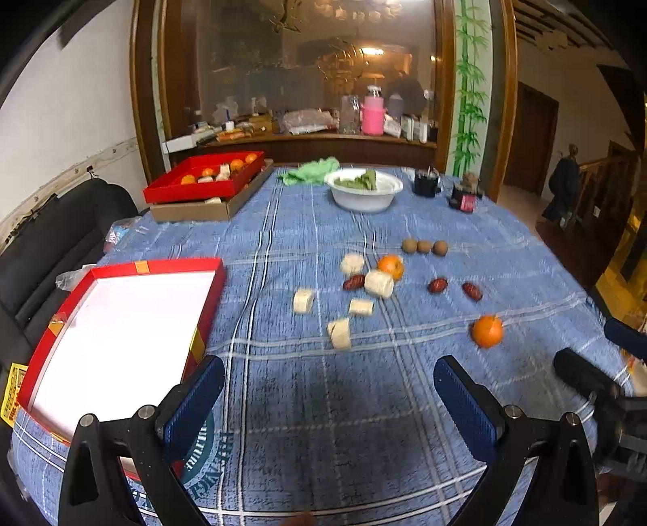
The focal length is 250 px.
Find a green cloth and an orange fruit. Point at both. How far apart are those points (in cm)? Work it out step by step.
Green cloth: at (313, 172), depth ~ 57.4 cm
Orange fruit: at (389, 264), depth ~ 28.5 cm
Offset in the image plane ~ 27.7 cm
Depth offset = 57.4 - 28.5 = 28.9 cm
Total distance = sqrt(offset in the image plane**2 + depth offset**2) = sqrt(27.7**2 + 28.9**2) = 40.0 cm
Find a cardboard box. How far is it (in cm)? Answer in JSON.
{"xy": [198, 211], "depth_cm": 42.3}
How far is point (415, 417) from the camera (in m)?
0.172
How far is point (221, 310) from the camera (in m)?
0.266
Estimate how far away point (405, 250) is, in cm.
34.1
